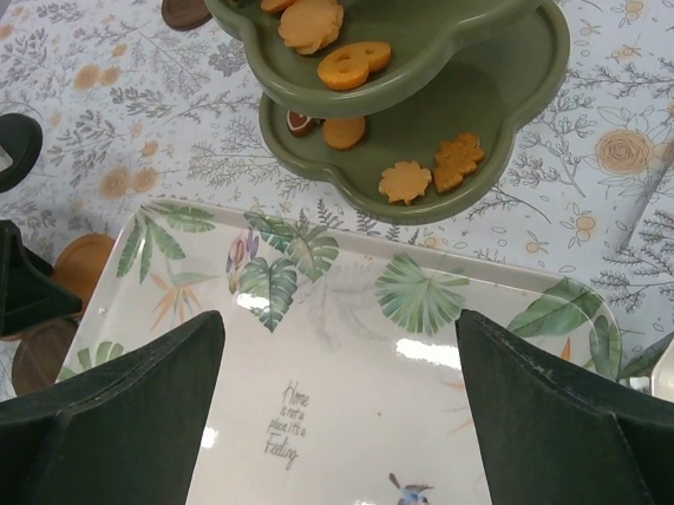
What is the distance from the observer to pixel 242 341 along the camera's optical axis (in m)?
0.397

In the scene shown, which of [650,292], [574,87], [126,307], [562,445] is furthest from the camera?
[126,307]

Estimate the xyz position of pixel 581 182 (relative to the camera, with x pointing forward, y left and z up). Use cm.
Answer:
(35.6, -19.0, 5.5)

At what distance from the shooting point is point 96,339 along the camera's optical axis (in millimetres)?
449

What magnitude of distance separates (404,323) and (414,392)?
0.052 m

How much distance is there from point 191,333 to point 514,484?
0.277 ft

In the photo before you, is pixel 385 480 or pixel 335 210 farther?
pixel 335 210

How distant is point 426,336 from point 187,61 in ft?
1.385

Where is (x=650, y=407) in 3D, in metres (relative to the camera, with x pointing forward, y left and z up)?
(0.072, -0.050, -0.025)

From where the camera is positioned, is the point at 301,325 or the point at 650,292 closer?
the point at 650,292

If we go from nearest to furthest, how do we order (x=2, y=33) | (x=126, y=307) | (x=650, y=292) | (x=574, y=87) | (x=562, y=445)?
(x=562, y=445) < (x=650, y=292) < (x=574, y=87) < (x=126, y=307) < (x=2, y=33)

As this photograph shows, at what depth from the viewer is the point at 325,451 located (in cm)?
34.5

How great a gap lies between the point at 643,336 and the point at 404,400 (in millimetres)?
170

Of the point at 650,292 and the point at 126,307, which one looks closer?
the point at 650,292

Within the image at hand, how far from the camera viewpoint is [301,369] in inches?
14.63

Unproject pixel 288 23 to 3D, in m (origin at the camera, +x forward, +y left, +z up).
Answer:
(0.293, 0.030, 0.145)

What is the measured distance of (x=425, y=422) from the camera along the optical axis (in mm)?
330

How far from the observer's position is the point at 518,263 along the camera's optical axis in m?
0.351

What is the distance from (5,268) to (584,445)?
42.4 cm

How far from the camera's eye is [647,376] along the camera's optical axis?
8.94 inches

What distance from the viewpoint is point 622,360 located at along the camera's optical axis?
1.006ft

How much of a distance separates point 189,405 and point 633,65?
0.423m

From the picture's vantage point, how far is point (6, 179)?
1.849 ft
